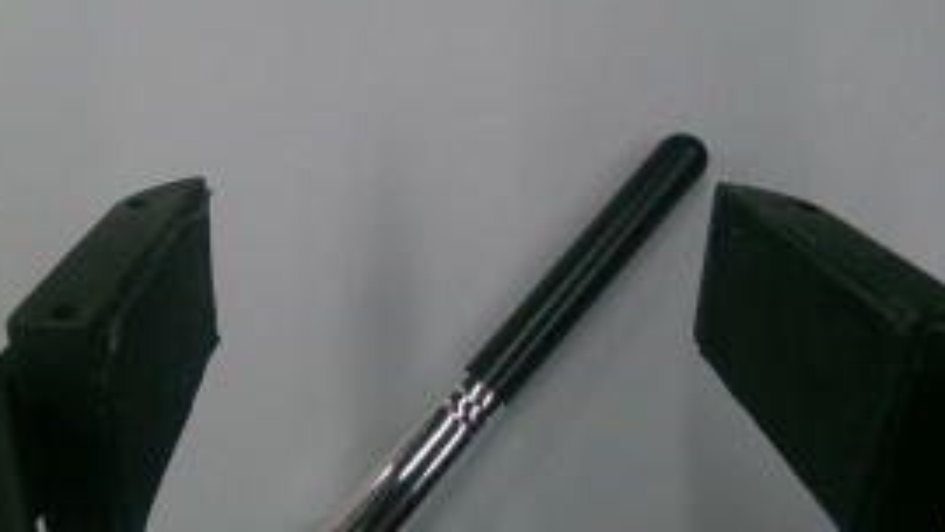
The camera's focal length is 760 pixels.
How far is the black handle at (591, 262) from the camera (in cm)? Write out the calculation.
True size ≈ 7.2 cm
Opposite edges: (488, 384), (695, 142)
Size in pixels = √((695 − 488)² + (384 − 142)²) = 318 px
Depth = focal length × true size / size in pixels = 760 × 7.2 / 318 = 17.2 cm
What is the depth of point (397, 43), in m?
0.193
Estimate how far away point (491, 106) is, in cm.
18.7
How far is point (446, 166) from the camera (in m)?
0.184
